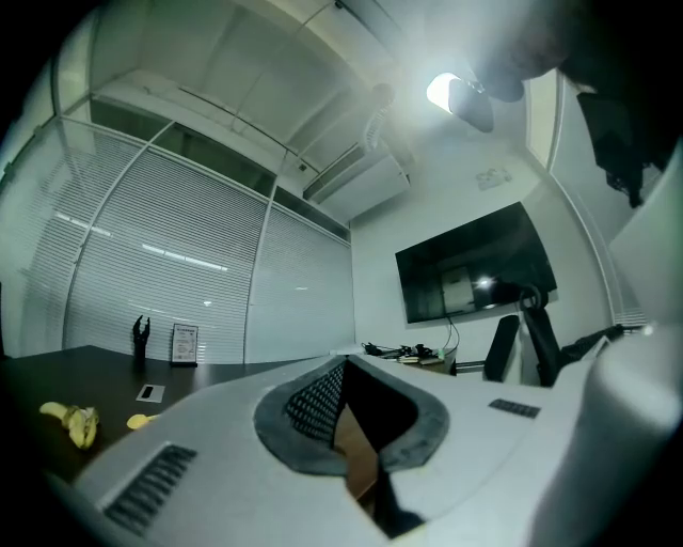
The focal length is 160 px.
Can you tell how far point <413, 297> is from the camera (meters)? I'd say 1.39 m.
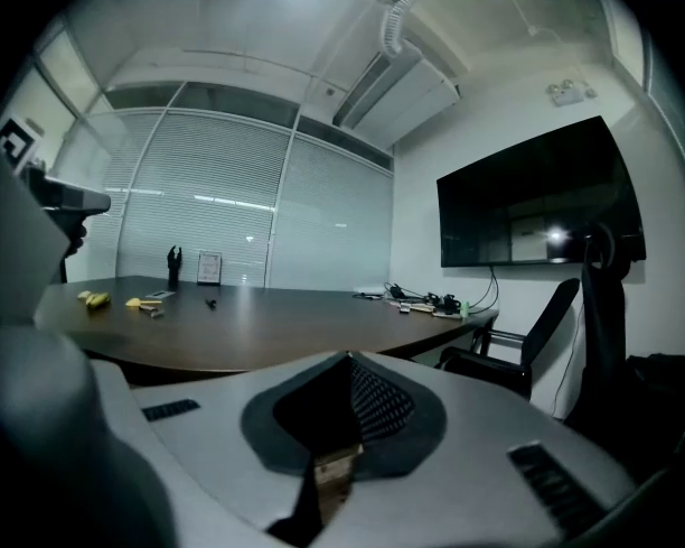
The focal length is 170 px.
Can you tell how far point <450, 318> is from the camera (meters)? I'd say 0.70 m.
